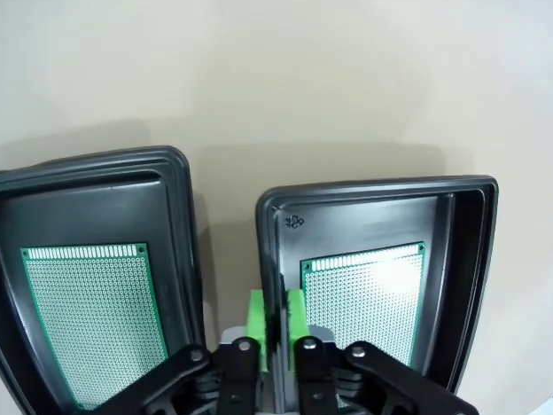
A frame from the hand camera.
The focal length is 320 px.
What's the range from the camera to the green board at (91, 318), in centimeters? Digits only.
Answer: 15.2
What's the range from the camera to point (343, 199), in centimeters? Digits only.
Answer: 13.3
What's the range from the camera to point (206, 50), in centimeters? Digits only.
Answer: 14.0
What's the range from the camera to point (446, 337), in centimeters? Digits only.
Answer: 18.0
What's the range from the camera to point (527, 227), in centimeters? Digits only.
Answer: 20.3
